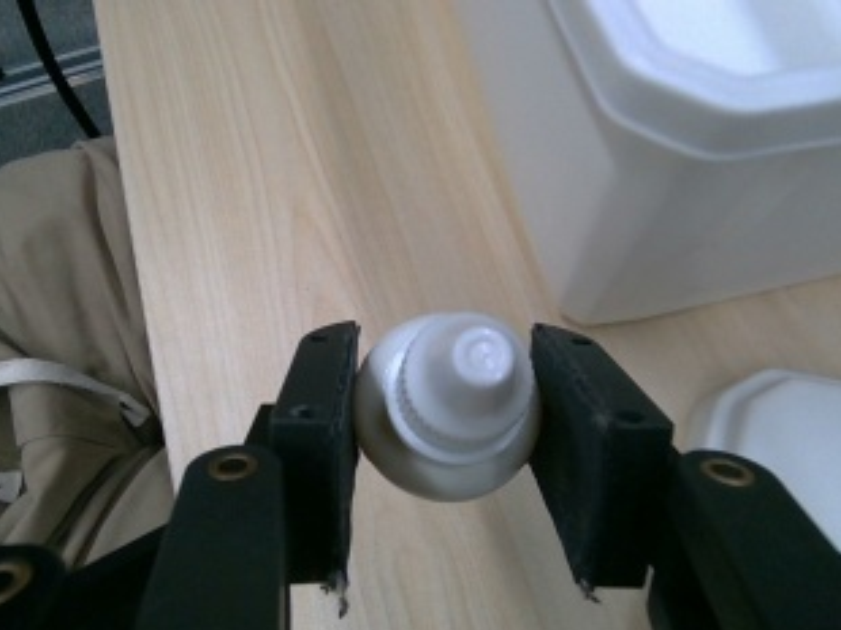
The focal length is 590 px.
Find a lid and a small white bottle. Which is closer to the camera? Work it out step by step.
Lid: pixel (828, 449), depth ≈ 16.8 cm
Small white bottle: pixel (448, 408), depth ≈ 8.3 cm
Compare the depths: 8.3 < 16.8
Closer to the camera: small white bottle
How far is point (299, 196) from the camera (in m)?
0.246
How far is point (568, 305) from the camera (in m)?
0.200
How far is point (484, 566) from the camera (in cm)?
19.1
